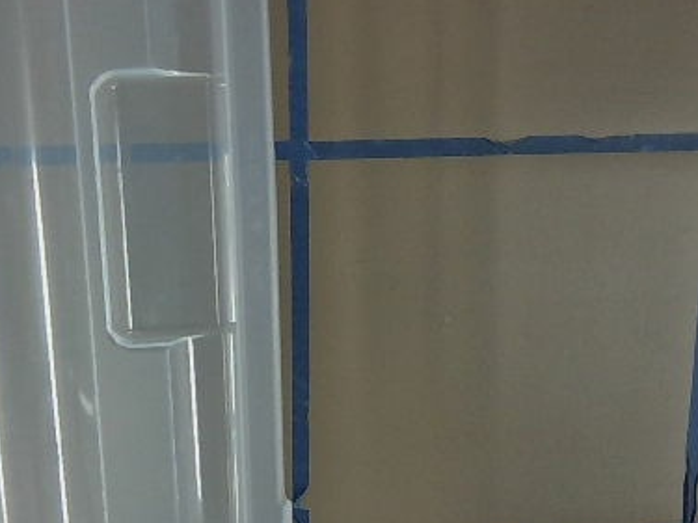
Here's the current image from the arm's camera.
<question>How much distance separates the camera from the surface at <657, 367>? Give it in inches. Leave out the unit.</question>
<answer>20.8</answer>
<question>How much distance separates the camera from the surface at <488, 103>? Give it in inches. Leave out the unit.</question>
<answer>18.8</answer>
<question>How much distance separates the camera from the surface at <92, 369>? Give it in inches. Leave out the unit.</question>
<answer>18.2</answer>
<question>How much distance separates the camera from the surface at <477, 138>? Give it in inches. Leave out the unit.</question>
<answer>18.9</answer>
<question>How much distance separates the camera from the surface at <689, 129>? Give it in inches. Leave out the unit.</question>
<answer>19.8</answer>
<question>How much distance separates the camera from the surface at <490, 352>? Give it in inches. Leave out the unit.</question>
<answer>19.9</answer>
